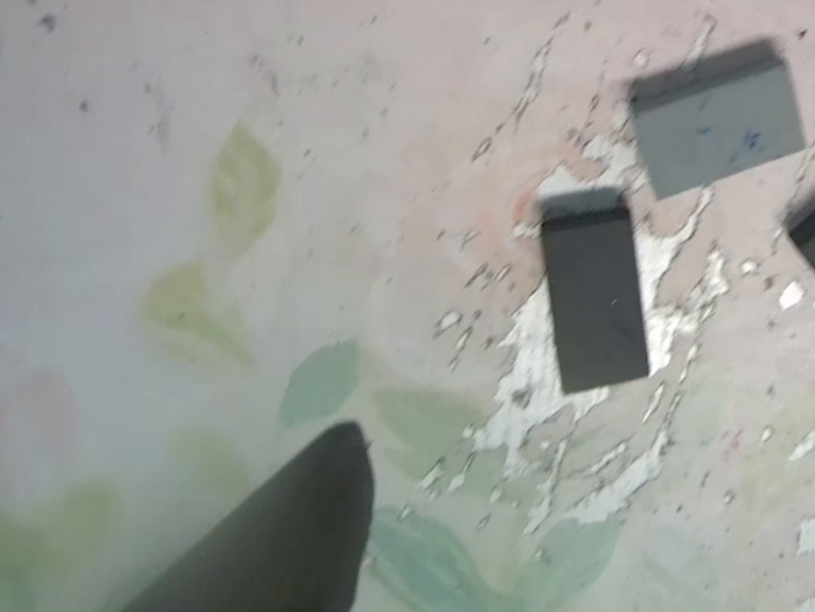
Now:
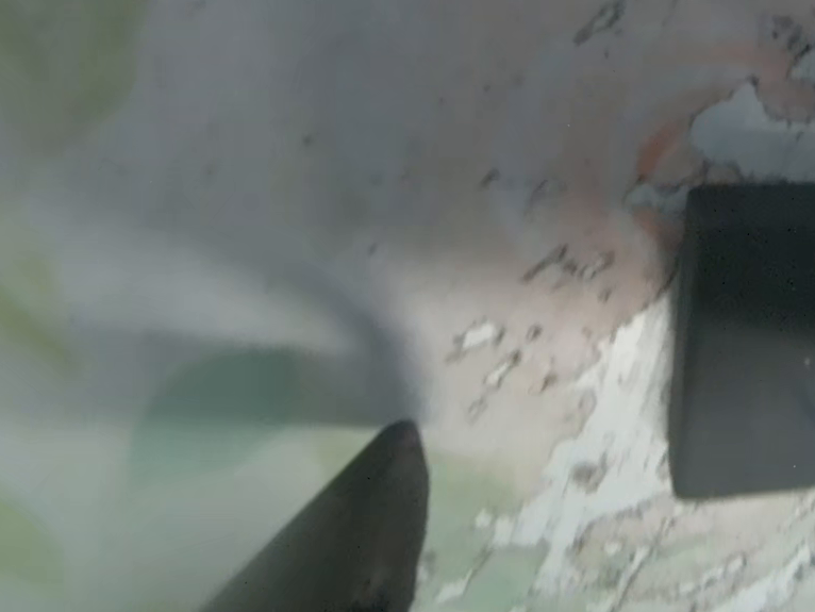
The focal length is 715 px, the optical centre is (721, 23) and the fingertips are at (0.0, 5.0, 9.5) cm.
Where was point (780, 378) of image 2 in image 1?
[600, 314]
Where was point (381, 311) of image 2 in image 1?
[398, 314]
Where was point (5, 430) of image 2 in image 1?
[223, 404]
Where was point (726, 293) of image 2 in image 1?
[557, 270]
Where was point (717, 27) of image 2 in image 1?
[539, 140]
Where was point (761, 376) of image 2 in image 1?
[589, 314]
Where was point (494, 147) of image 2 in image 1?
[441, 218]
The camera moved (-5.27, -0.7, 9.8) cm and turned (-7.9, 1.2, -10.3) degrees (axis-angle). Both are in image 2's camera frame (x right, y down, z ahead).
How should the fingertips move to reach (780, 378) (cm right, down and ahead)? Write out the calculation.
Same point in image 1: (600, 314)
Lens distortion: small
With the camera's turn undone = (600, 314) rotated by (7.9, -1.2, 10.3) degrees = (550, 180)
Shift in x = 550 - 780 = -230 px
Pixels from centre = 550 - 721 = -171 px
Depth = (focal length * move right - pixels from centre * move ahead) / shift = (715 * (-5.27) - (-171) * 9.8) / (-230) = (-3768.05 - (-1675.8)) / (-230) = -2092.25 / (-230) = 9.1 cm
Right of the camera ≈ 0.8 cm
Down from the camera ≈ 4.2 cm
Offset = (right, down, depth) - fingertips = (0.8, 4.2, 9.1) - (0.0, 5.0, 9.5) = (0.8, -0.8, -0.4) cm
If I closed now, would that point be between the fingertips? yes
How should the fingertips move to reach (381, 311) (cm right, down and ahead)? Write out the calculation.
Same point in image 1: (398, 314)
Lens distortion: small, but non-square pixels can throw off triangulation
Depth ≈ 9.2 cm
Right of the camera ≈ -4.3 cm
Down from the camera ≈ 3.4 cm
Offset = (right, down, depth) - fingertips = (-4.3, 3.4, 9.2) - (0.0, 5.0, 9.5) = (-4.3, -1.6, -0.3) cm
If I closed now, would that point be between the fingertips? maybe
